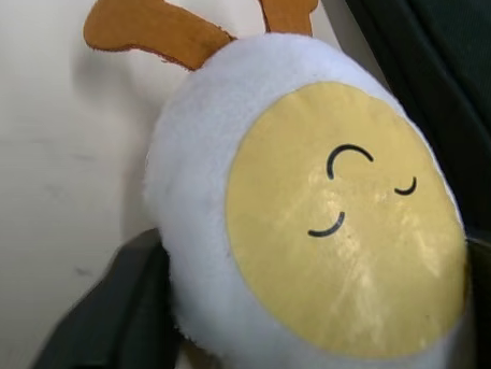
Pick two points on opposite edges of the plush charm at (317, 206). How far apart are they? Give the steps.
True size ≈ 5.4 cm
Edge pixels: (170, 254), (437, 167)
Size in the image = √((437 − 170)² + (254 − 167)²) = 281 px
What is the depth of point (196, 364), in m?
0.081
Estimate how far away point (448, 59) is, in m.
0.130
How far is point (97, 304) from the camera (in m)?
0.063
